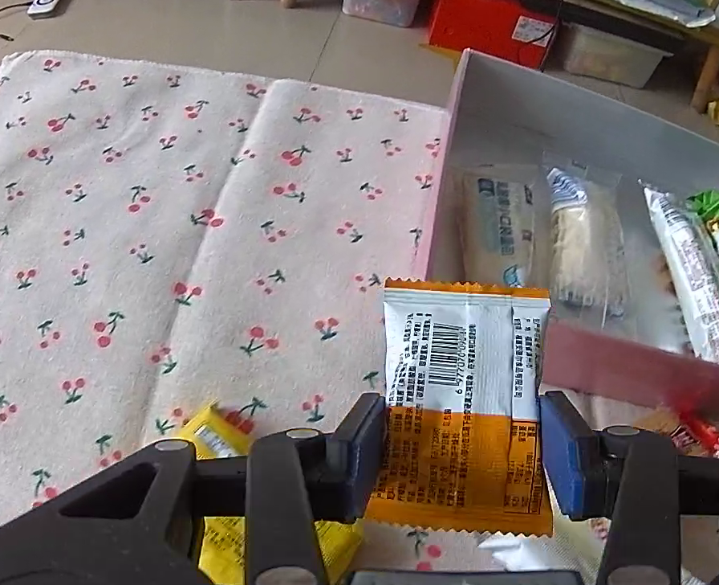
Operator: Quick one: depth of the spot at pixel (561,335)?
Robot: 237 mm
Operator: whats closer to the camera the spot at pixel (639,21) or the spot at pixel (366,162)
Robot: the spot at pixel (366,162)
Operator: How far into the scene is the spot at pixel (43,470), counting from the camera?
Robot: 211 mm
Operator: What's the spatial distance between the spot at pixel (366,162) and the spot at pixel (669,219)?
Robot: 183 mm
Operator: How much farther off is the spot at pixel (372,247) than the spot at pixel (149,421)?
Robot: 71 mm
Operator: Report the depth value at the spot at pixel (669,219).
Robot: 316 mm
